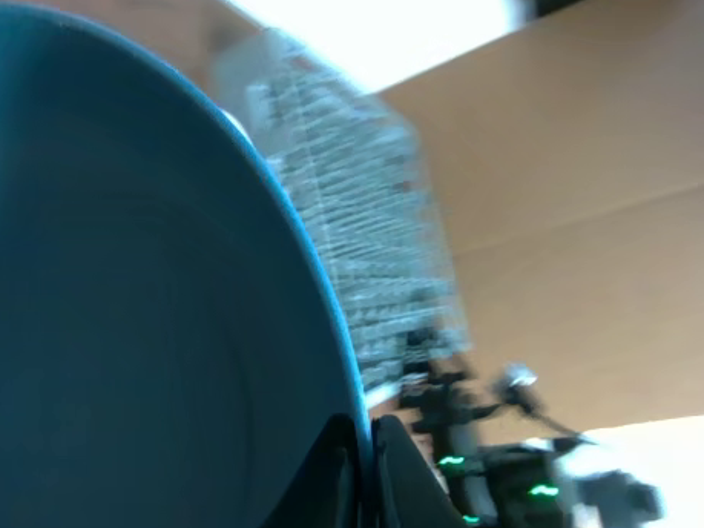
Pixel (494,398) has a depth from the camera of 0.52m.
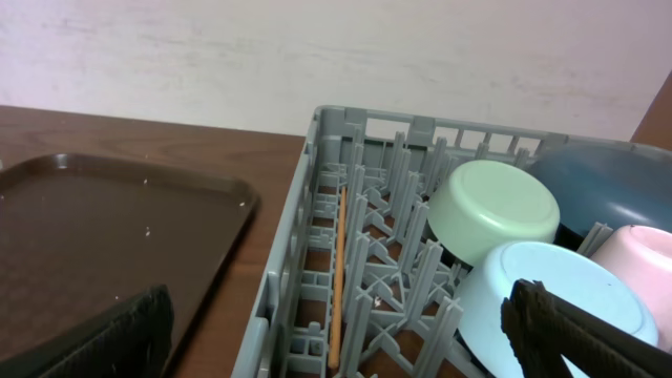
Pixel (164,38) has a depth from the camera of 0.54m.
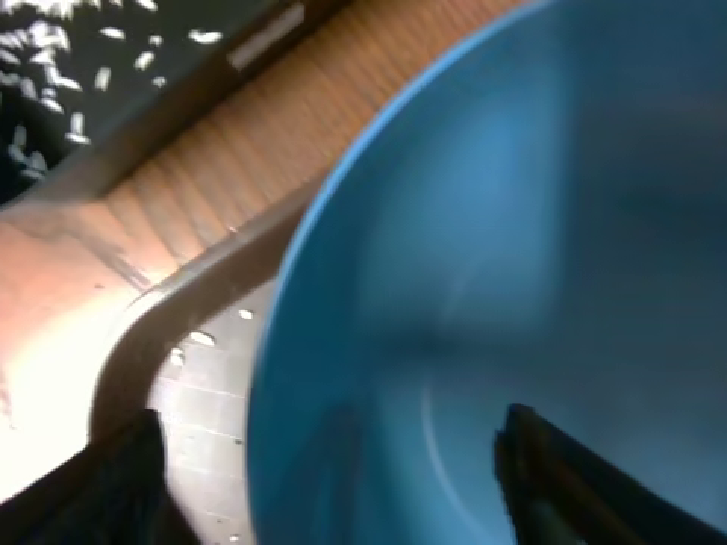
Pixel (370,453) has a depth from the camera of 0.14m.
